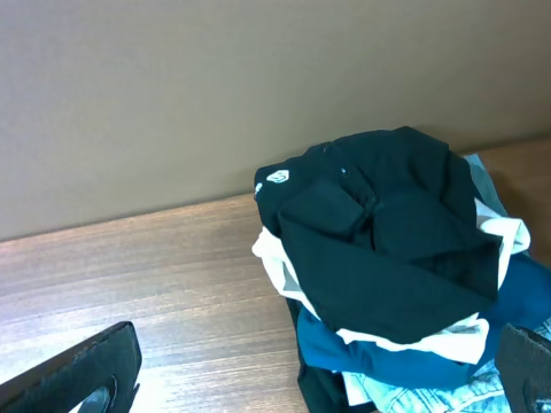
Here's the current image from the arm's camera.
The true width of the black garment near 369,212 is 17.9 centimeters.
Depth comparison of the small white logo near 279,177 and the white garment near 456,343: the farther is the small white logo.
